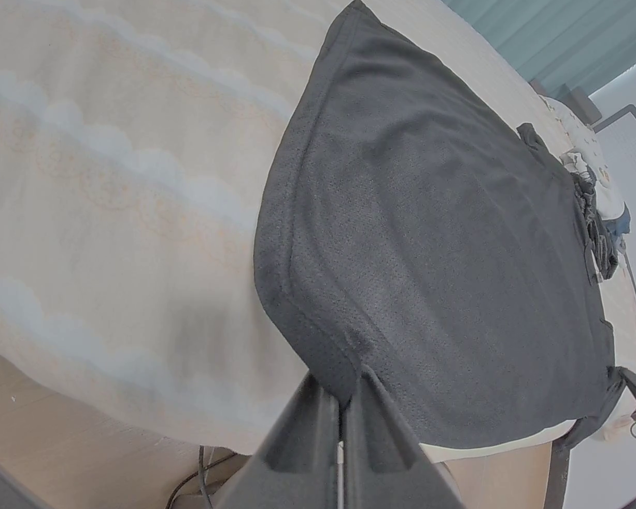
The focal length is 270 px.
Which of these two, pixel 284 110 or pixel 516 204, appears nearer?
pixel 284 110

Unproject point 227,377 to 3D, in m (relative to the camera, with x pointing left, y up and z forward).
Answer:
(0.035, -0.048, 0.099)

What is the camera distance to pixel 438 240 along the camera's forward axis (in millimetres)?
171

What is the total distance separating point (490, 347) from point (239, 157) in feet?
0.65

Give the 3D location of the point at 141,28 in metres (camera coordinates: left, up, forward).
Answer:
(0.119, 0.142, 0.121)

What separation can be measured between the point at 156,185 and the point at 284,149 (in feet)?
0.22

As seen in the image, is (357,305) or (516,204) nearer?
(357,305)

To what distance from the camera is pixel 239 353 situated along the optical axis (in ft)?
0.34

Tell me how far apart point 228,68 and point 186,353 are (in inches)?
6.30

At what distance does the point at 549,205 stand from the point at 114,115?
500 millimetres

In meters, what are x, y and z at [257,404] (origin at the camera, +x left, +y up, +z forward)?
(0.025, -0.061, 0.101)

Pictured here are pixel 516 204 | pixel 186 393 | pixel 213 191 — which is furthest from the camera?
pixel 516 204

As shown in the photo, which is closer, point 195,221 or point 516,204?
point 195,221

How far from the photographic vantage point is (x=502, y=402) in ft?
0.50

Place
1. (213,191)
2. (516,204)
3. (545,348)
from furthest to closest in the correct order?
(516,204), (545,348), (213,191)

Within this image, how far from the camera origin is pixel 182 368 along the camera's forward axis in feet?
0.31

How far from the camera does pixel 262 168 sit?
13.1cm

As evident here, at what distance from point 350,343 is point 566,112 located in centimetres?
164.7

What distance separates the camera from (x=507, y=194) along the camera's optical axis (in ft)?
0.81

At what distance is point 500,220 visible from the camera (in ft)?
0.71

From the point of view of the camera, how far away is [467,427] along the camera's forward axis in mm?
135

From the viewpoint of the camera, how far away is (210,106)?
5.08 inches

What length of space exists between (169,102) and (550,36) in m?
1.99
